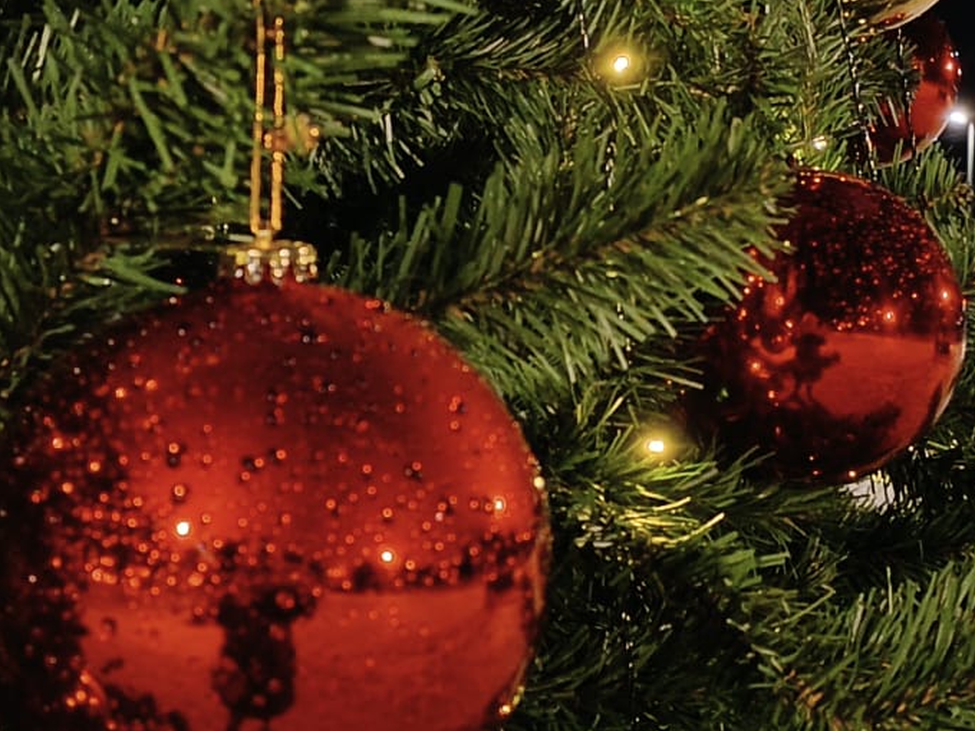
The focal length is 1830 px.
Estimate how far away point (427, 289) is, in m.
0.583
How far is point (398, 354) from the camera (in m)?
0.496
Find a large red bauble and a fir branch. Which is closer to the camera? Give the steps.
Large red bauble: pixel (253, 573), depth ≈ 47.6 cm
Fir branch: pixel (580, 247), depth ≈ 56.9 cm
Depths: 47.6 < 56.9
Closer to the camera: large red bauble
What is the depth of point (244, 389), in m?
0.484
